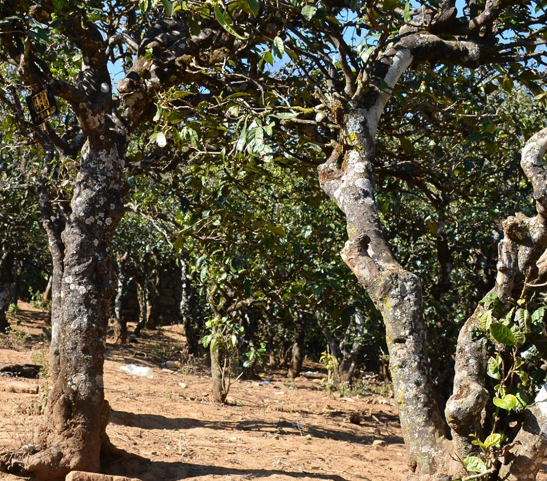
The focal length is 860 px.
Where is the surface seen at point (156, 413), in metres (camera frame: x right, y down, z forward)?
(-1.60, 2.38, 12.04)

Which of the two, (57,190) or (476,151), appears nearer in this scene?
(476,151)

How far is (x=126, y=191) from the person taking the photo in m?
8.58

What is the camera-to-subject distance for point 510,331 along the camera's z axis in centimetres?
529

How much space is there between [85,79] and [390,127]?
301 centimetres

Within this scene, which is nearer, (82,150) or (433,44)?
(433,44)

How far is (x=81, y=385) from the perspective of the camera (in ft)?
26.9

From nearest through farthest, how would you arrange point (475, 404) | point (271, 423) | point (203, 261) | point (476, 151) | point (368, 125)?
point (475, 404), point (368, 125), point (203, 261), point (476, 151), point (271, 423)

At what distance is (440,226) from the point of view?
31.0 feet

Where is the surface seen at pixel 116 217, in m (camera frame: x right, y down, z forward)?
(-1.50, -0.22, 8.48)

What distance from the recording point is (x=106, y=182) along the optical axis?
8.40 meters

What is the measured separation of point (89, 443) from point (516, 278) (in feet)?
14.4

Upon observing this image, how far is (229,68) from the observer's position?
773 centimetres

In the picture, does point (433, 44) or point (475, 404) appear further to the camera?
point (433, 44)

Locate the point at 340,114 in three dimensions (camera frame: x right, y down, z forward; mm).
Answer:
(523, -972, 6686)

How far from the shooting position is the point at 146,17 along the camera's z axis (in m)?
8.48

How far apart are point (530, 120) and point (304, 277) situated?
390cm

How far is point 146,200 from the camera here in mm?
10314

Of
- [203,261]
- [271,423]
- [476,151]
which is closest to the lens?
[203,261]

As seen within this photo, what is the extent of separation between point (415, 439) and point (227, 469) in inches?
137

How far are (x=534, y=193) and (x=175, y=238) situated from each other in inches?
159

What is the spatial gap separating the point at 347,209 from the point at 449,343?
17.0ft

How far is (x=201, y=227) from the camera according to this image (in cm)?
873
